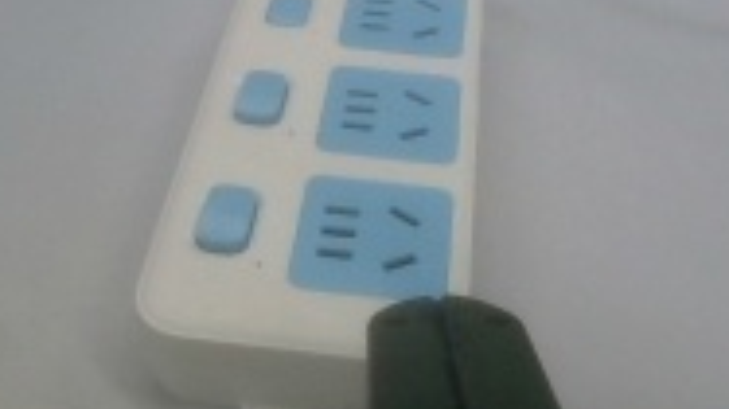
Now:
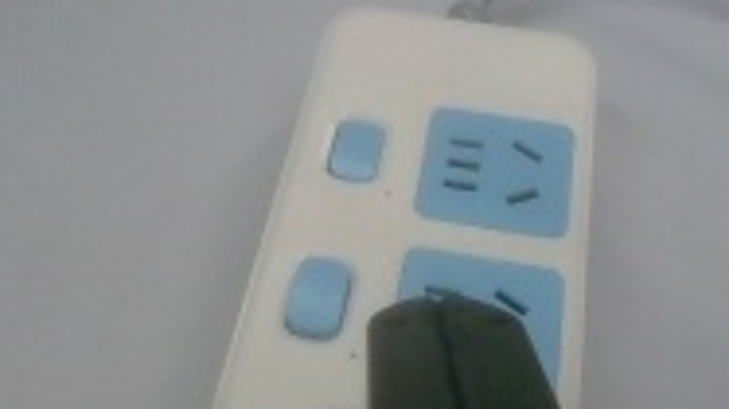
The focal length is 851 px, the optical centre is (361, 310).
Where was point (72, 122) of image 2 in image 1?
[46, 24]
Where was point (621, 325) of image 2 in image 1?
[515, 152]
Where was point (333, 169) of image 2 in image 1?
[268, 18]
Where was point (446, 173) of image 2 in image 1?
[360, 19]
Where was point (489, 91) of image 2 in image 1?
out of view
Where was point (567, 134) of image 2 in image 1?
out of view
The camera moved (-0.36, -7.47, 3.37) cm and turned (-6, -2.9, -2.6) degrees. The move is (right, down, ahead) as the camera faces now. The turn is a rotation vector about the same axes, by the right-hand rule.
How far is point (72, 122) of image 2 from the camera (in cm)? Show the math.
Same point in image 1: (46, 24)
Lens distortion: small
Without the rotation = (46, 24) rotated by (6, 2.9, 2.6) degrees = (97, -87)
Disparity in y = -87 - 122 = -209 px
Pixels from centre = -87 - 310 = -397 px
Depth = (focal length × move down - pixels from centre × move ahead) / disparity = (851 × (-7.47) - (-397) × 3.37) / (-209) = (-6356.97 - (-1337.89)) / (-209) = -5019.08 / (-209) = 24.0 cm
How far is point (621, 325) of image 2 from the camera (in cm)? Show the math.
Same point in image 1: (515, 152)
Lens distortion: small
Without the rotation = (515, 152) rotated by (6, 2.9, 2.6) degrees = (574, 64)
Disparity in y = 64 - 325 = -261 px
Pixels from centre = 64 - 310 = -246 px
Depth = (focal length × move down - pixels from centre × move ahead) / disparity = (851 × (-7.47) - (-246) × 3.37) / (-261) = (-6356.97 - (-829.02)) / (-261) = -5527.95 / (-261) = 21.2 cm
